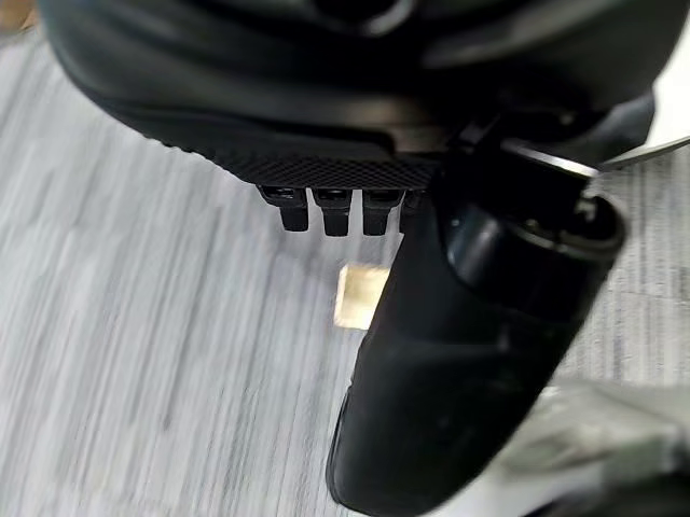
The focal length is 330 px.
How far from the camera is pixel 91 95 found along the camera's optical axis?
0.168 ft

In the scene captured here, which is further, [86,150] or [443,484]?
[86,150]

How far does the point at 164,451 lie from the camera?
618 millimetres

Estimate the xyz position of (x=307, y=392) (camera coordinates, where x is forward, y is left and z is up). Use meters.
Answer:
(0.617, 0.103, -0.225)

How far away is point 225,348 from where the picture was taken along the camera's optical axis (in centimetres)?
65.0

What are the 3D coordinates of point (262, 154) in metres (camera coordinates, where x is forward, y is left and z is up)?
(0.069, 0.021, 0.025)

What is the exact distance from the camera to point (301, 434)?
60.2cm

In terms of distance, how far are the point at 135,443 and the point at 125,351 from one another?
0.177 meters

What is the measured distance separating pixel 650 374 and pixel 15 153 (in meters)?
1.485

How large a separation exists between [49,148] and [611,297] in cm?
130.7

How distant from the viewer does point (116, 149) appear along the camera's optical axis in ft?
2.586

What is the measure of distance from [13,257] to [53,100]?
43.1 cm

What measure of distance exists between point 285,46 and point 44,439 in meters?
0.942

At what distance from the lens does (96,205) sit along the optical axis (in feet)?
2.482

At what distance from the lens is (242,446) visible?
0.607m

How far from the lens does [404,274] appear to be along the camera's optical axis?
63mm

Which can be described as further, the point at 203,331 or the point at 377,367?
the point at 203,331

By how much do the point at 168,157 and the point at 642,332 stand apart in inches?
40.93

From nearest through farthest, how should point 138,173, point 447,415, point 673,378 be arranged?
point 447,415, point 673,378, point 138,173

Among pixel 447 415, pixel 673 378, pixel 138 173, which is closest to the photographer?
pixel 447 415

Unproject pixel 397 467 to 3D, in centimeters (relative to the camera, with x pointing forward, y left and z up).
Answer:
(8.4, -0.9, -5.0)

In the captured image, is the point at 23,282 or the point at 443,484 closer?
the point at 443,484

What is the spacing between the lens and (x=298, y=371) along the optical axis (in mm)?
627
